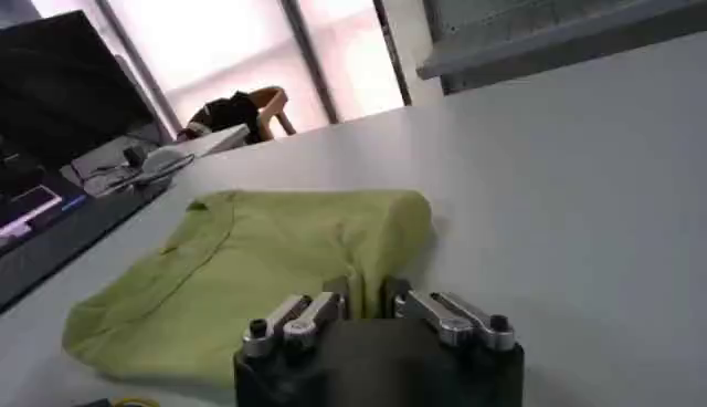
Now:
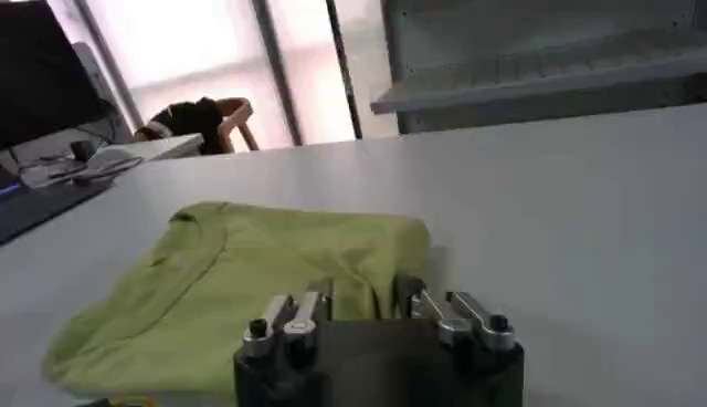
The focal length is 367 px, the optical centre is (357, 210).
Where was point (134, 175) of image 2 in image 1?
[188, 172]
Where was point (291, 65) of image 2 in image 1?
[320, 45]
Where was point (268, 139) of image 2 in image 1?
[305, 123]
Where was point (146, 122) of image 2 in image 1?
[185, 124]
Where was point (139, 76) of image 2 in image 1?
[172, 81]
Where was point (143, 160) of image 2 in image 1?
[195, 157]
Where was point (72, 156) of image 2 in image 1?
[126, 163]
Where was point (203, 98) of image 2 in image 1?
[237, 93]
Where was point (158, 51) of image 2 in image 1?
[187, 52]
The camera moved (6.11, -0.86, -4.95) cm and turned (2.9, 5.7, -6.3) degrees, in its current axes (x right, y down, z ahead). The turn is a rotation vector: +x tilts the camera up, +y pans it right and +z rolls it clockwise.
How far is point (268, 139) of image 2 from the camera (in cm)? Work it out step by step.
In image 1: (305, 123)
Lens distortion: small
Corrected for the turn = (305, 123) rotated by (-2.9, -5.7, 6.3) degrees = (277, 134)
Parallax in x = 277 - 268 = 9 px, too small to triangulate
Estimated depth ≈ 215.2 cm
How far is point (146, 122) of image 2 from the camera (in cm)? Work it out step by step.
In image 1: (185, 124)
Lens distortion: small
Corrected for the turn = (185, 124) rotated by (-2.9, -5.7, 6.3) degrees = (151, 118)
Parallax in x = 151 - 146 = 5 px, too small to triangulate
Estimated depth ≈ 246.9 cm
